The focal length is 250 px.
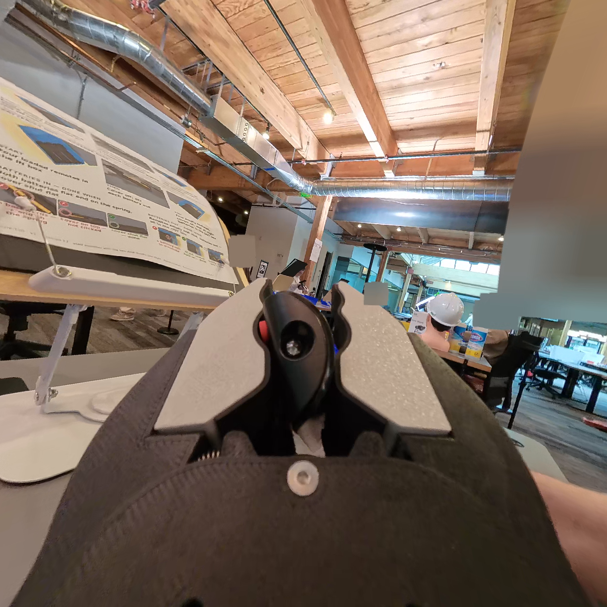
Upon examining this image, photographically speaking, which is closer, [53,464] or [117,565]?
[117,565]

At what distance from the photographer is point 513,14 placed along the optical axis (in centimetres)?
197.4

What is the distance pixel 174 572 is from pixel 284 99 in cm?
453.7

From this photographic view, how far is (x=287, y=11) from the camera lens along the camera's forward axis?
242.4 centimetres

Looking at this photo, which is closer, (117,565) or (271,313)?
(117,565)

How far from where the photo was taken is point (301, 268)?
299.2cm

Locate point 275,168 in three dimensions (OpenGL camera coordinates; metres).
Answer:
(-0.449, 2.143, -4.037)

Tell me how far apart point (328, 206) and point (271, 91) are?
6.779 feet

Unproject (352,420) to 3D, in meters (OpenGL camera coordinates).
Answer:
(0.014, -0.032, -0.070)

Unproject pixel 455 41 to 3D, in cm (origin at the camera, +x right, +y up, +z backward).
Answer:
(138.6, 238.3, -231.9)

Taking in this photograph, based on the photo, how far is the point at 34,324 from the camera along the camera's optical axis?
93.55 inches

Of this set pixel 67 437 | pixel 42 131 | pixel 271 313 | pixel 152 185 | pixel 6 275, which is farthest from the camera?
pixel 152 185

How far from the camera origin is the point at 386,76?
2.861 m

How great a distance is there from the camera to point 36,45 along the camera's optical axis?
2869 mm

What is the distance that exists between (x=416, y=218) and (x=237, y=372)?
4800 mm

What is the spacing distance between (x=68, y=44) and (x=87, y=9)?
1.325ft

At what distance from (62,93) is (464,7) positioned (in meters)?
4.392

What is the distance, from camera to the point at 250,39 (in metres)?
2.813

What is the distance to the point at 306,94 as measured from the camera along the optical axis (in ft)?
11.216

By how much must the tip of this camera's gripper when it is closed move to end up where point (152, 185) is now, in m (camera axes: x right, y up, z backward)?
(-0.236, 0.174, -0.254)

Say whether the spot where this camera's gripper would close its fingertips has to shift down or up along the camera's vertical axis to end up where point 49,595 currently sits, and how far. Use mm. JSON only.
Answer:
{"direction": "down", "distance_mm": 55}

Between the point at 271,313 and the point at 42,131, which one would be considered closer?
the point at 271,313

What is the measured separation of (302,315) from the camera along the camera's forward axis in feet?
0.288

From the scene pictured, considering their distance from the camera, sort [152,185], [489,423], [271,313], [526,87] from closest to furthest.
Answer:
1. [489,423]
2. [271,313]
3. [152,185]
4. [526,87]

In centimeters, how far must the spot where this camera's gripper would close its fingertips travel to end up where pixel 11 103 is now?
42.9

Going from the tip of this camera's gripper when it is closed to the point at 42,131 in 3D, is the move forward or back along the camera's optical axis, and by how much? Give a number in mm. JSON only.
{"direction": "forward", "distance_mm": 155}

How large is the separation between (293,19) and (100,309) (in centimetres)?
397.2
